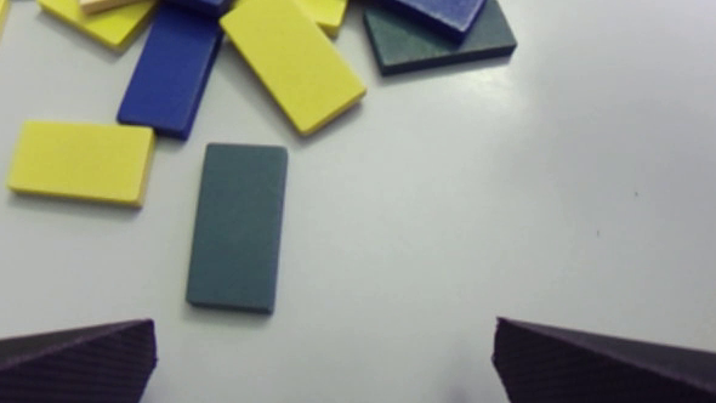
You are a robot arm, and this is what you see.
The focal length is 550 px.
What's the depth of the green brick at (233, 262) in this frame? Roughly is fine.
About 13 cm from the camera.
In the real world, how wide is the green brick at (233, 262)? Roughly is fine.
I'd say 2 cm.
